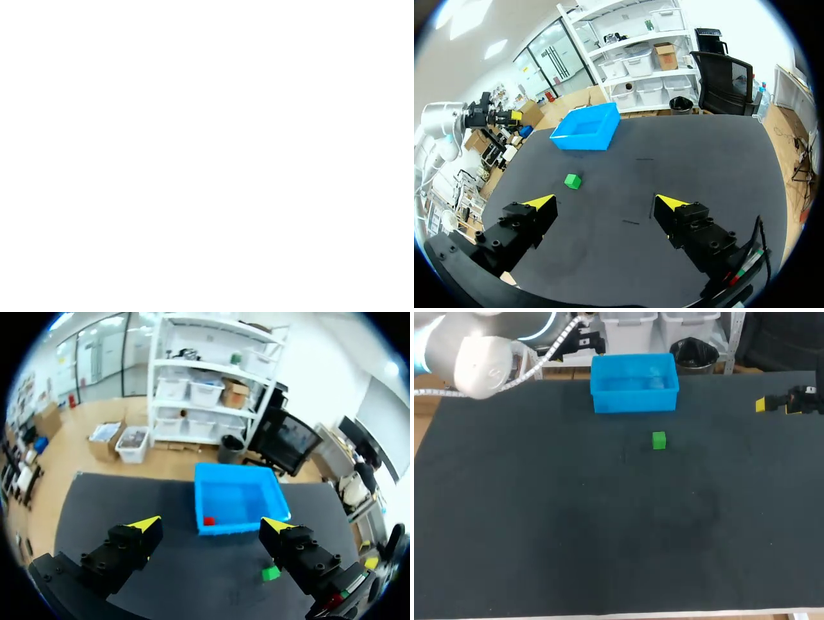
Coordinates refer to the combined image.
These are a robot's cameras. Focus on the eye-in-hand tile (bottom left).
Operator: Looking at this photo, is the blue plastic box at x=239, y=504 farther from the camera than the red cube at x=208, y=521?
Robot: Yep
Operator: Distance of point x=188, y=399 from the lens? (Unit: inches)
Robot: About 46.1 in
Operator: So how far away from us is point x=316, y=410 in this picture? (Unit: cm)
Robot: About 168.5 cm
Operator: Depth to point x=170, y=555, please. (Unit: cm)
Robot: About 23.6 cm
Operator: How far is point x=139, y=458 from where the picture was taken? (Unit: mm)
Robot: About 1253 mm
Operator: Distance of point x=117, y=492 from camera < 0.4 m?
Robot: Yep
